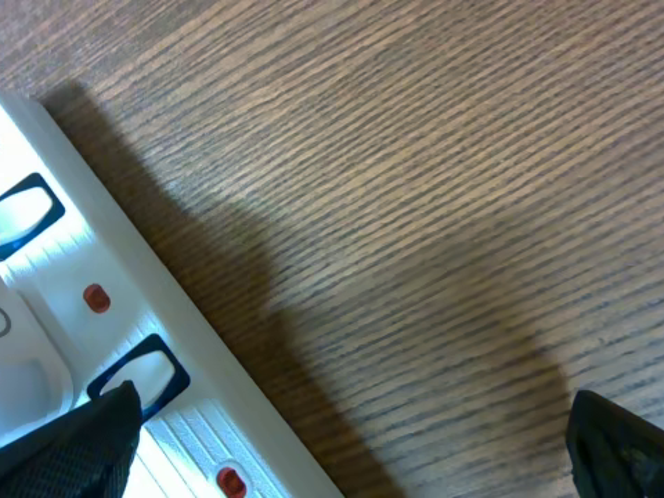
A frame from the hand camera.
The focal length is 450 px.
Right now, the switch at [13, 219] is 3.9 inches from the gripper tips.
